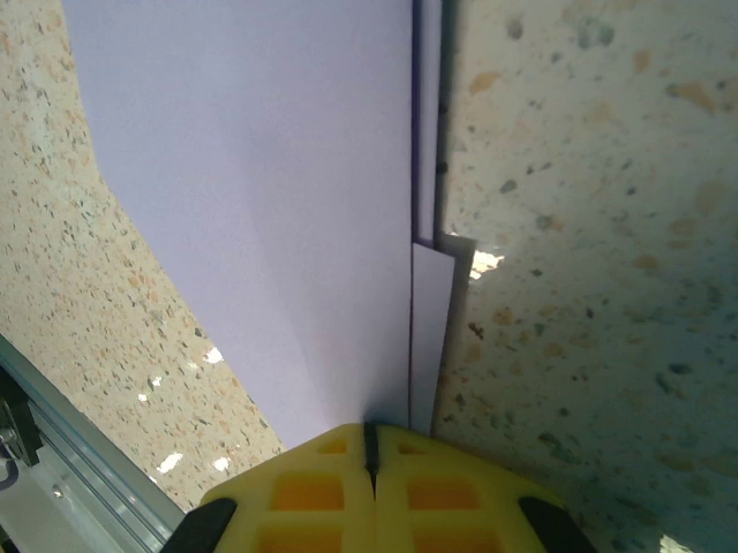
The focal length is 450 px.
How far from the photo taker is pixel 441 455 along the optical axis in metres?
0.075

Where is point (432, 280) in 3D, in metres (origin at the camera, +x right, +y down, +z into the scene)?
(0.010, 0.000, 0.069)

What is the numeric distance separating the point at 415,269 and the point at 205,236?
0.055 m

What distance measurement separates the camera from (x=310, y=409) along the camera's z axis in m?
0.101

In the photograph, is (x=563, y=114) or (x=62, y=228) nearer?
(x=563, y=114)

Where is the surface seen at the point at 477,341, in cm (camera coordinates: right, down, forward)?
(1.7, 0.9, 7.0)

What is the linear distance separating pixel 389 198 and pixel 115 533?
292 mm

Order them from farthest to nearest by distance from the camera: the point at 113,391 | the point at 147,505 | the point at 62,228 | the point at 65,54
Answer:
the point at 147,505 → the point at 113,391 → the point at 62,228 → the point at 65,54

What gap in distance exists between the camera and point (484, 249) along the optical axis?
6.4 cm

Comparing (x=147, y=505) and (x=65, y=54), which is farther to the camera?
(x=147, y=505)

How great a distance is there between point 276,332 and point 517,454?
0.177 feet

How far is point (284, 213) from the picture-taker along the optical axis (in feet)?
0.274

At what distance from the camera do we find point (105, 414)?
197 millimetres

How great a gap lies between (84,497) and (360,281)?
0.296 meters

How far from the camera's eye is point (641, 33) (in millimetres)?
45

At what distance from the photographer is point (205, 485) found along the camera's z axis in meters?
0.158

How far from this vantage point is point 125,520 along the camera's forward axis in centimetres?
24.1
